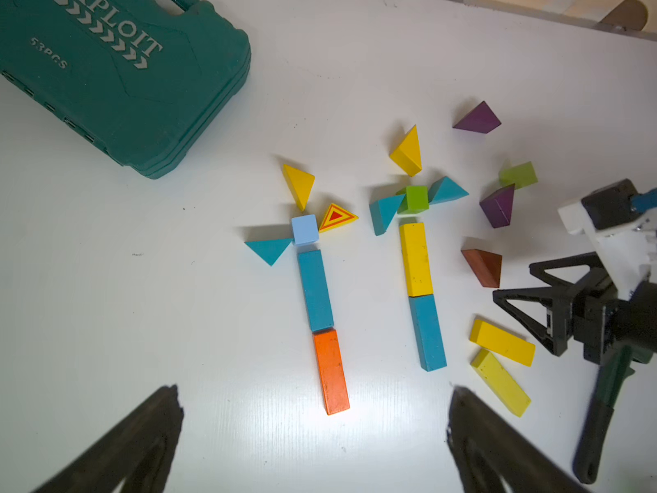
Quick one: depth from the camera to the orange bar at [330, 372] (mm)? 332
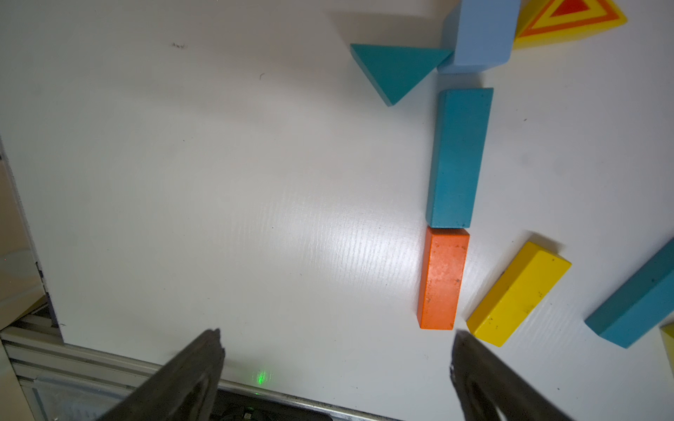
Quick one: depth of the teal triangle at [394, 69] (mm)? 135
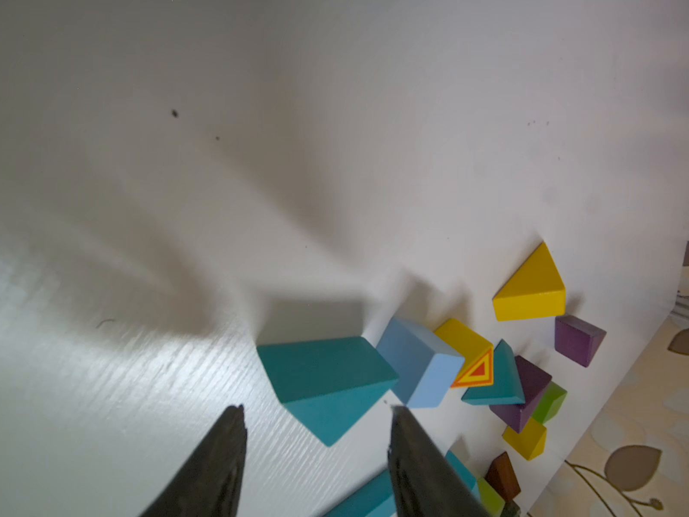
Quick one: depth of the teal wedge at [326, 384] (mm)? 108
